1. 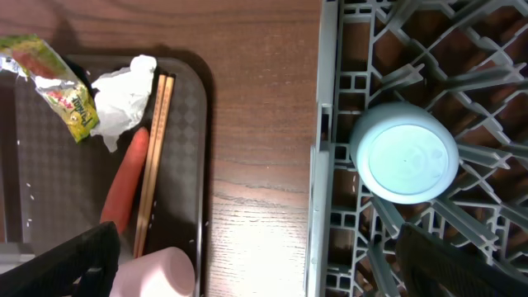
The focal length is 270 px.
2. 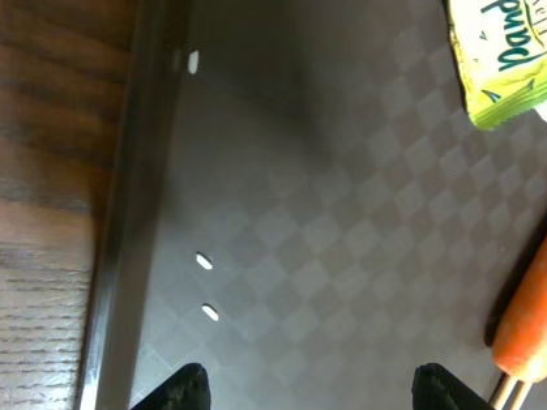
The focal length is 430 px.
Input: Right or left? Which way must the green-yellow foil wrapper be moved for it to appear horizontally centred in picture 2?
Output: Left.
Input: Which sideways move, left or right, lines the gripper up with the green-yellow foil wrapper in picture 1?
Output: Left.
